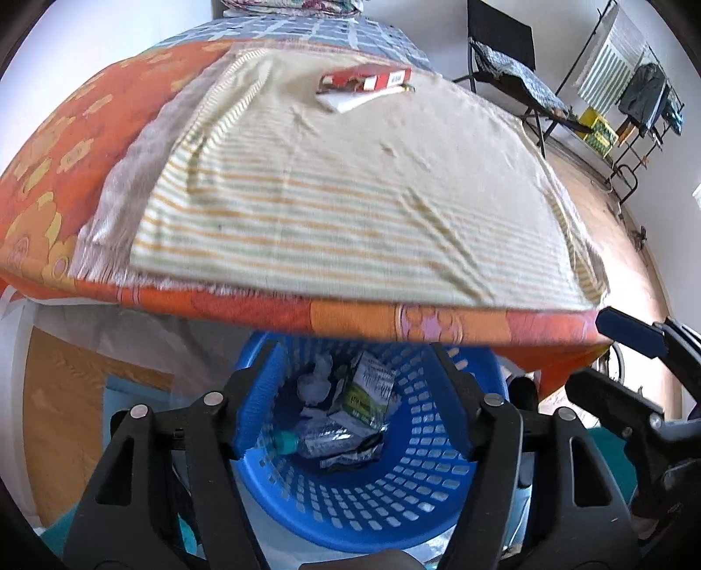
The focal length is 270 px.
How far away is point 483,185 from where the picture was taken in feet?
0.860

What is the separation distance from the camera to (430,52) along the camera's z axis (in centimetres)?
129.8

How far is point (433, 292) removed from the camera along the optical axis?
0.600ft

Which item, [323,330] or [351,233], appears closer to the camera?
[323,330]

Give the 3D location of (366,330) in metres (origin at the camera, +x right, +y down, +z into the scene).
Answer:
(0.009, 0.033, 0.163)

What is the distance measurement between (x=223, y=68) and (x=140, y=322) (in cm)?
46.3

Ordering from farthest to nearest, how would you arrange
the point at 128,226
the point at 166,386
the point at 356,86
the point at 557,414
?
the point at 166,386 → the point at 356,86 → the point at 128,226 → the point at 557,414

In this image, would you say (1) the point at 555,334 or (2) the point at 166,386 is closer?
(1) the point at 555,334

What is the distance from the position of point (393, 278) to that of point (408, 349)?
178 millimetres

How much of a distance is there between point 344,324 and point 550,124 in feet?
6.434

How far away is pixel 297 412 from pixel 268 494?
0.723ft

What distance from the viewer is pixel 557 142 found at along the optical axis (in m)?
1.530

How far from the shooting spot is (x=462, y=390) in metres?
0.078

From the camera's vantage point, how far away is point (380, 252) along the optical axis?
187 mm

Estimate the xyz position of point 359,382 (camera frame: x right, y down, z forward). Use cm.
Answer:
(1.0, 13.7, 32.8)

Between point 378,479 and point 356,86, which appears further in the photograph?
point 378,479

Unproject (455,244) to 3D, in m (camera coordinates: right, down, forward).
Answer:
(0.085, -0.026, 0.208)

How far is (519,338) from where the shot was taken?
0.192 meters

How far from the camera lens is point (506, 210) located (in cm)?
25.4

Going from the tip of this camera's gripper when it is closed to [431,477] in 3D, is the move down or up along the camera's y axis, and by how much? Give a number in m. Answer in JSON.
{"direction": "down", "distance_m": 0.189}

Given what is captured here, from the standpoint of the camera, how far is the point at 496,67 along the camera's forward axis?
825 millimetres

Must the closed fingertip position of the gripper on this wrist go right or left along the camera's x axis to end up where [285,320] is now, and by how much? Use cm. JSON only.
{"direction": "left", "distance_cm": 3.9}

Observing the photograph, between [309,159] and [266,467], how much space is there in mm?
267

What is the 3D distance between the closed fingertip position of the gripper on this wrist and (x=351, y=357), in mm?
276

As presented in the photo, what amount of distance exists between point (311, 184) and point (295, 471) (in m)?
0.341

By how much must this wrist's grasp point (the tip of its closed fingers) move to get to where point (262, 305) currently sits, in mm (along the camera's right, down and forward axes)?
(-53, -17, 24)

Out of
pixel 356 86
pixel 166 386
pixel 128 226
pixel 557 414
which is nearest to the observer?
pixel 557 414
